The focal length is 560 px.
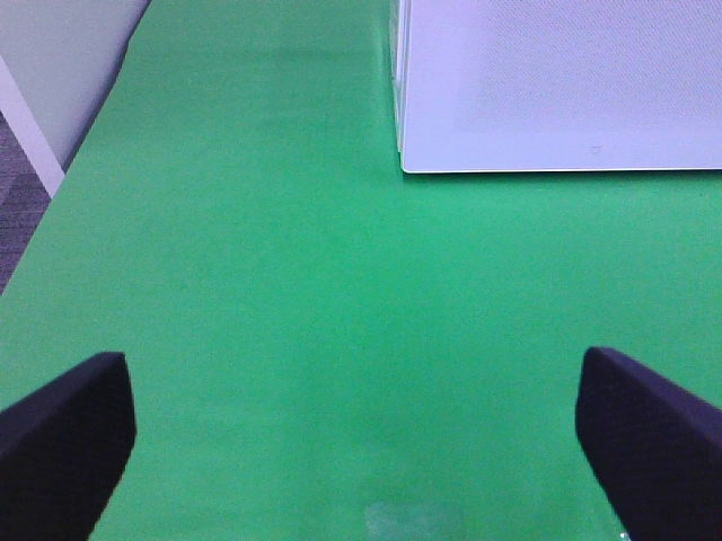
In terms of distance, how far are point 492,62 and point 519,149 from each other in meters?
0.10

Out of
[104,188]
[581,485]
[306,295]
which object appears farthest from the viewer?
[104,188]

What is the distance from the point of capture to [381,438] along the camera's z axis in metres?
0.37

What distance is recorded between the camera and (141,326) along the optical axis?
0.44 m

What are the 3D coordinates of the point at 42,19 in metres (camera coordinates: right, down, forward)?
(-0.327, -0.234, 0.581)

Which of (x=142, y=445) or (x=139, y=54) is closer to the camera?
(x=142, y=445)

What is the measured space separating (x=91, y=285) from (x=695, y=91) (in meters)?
0.53

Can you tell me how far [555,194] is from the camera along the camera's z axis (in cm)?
52.6

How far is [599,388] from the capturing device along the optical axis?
0.11m

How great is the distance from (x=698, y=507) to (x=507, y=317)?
1.174 ft

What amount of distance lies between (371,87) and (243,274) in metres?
0.30

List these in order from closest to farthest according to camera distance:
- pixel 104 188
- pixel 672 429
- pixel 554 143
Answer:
1. pixel 672 429
2. pixel 554 143
3. pixel 104 188

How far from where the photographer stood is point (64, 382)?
0.331ft

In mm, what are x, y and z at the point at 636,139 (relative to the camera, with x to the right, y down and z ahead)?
(250, -96, 506)

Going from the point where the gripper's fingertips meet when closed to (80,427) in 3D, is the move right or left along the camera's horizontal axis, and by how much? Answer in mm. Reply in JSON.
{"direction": "left", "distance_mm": 49}

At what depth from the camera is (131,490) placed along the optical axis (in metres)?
0.36

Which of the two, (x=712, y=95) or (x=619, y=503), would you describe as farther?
(x=712, y=95)

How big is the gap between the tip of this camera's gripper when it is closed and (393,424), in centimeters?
27.6

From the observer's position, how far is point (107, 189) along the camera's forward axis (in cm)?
55.6

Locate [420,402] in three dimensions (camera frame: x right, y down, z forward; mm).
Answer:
(43, 110, 390)

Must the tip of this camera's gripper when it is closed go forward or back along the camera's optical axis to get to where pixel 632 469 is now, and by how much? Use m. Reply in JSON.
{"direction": "back", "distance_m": 0.019}

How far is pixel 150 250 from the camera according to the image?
1.635 feet

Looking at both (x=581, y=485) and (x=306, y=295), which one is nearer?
(x=581, y=485)

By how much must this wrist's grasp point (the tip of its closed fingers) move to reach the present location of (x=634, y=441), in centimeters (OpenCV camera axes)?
(5.0, 0.3, -2.0)

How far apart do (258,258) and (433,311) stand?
0.523ft

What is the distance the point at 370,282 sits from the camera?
464mm

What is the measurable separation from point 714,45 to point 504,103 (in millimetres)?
163
